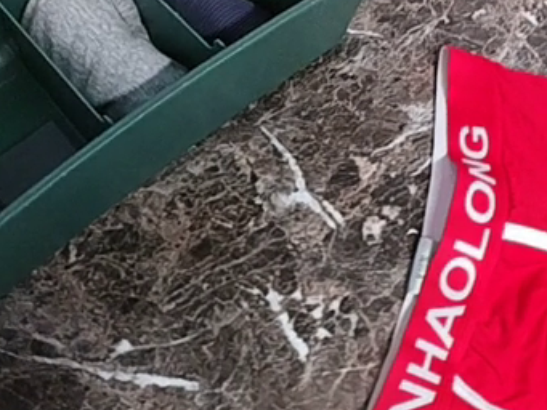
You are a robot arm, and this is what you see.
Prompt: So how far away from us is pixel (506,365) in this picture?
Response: ~27 cm

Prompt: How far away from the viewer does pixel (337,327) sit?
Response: ~27 cm

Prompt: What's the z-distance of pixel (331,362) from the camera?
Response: ~26 cm

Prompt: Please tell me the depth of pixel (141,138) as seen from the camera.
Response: ~23 cm

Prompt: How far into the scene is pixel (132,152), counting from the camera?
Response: ~23 cm

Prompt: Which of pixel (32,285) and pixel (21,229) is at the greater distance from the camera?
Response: pixel (32,285)

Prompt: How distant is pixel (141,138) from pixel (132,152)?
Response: ~1 cm

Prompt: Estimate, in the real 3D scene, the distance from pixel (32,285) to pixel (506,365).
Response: ~25 cm

